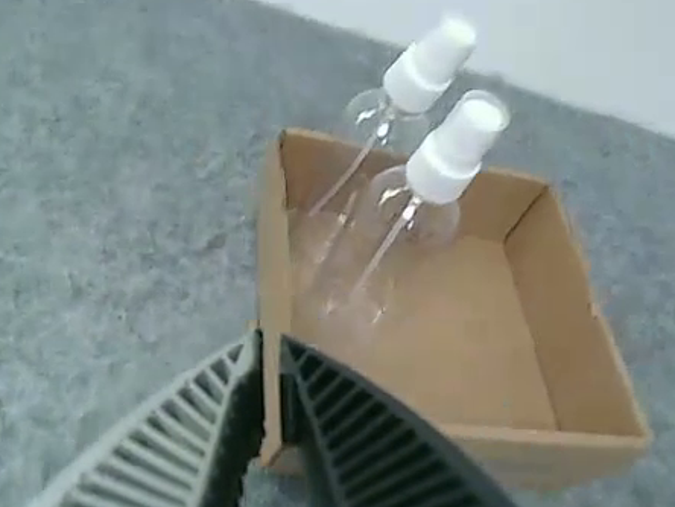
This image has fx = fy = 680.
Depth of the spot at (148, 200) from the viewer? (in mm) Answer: Roughly 343 millimeters.
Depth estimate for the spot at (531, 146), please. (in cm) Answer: Roughly 49.7 centimeters.
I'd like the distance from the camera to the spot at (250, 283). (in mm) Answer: Roughly 333 millimeters.
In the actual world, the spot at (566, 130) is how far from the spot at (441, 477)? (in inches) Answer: Roughly 18.9 inches.
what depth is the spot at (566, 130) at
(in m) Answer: Roughly 0.527 meters.
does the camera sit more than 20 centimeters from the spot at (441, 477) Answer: No.
